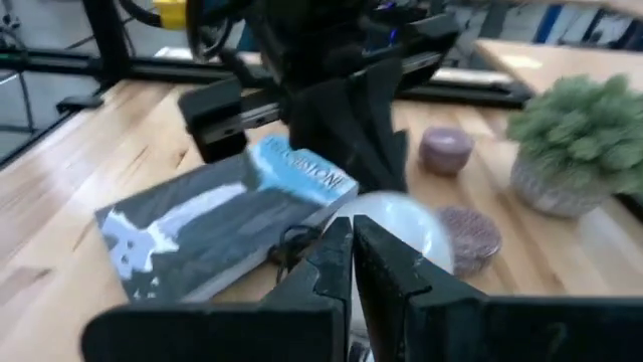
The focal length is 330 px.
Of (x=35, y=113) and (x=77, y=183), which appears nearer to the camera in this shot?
(x=77, y=183)

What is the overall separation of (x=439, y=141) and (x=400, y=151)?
234 millimetres

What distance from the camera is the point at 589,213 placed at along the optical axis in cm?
36.5

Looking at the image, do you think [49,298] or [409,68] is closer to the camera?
[409,68]

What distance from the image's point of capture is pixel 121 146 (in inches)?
16.06

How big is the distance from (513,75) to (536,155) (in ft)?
1.676

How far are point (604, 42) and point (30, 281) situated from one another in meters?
4.171

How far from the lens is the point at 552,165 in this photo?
1.024 ft

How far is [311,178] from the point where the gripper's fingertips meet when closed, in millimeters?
224

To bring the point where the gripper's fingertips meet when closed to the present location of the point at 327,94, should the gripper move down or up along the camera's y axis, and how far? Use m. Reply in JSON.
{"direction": "up", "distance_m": 0.065}

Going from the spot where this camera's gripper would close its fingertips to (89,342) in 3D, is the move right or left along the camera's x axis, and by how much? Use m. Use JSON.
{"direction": "left", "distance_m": 0.035}

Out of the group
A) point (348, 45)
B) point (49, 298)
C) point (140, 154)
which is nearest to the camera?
point (348, 45)

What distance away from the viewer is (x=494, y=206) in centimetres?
36.5

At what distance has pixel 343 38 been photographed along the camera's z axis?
0.601 feet

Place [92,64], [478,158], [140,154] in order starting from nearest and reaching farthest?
[140,154], [478,158], [92,64]

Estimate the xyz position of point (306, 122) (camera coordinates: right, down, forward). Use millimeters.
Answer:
(-8, -33, 188)

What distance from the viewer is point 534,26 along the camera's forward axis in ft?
9.159

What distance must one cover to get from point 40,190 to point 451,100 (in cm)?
58.8

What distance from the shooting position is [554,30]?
9.733 feet

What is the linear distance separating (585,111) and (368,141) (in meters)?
0.255

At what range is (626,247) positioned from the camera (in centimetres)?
32.9

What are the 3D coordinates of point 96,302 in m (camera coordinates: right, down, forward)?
(-0.170, 0.093, 0.247)

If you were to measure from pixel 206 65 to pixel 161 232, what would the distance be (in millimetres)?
393

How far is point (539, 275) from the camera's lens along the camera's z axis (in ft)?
0.966

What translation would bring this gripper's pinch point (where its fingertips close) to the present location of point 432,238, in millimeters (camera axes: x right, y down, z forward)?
(34, 5, 19)

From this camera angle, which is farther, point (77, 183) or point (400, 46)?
point (77, 183)

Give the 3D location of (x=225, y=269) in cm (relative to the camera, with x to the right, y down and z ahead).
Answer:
(-7.4, 7.0, 25.4)
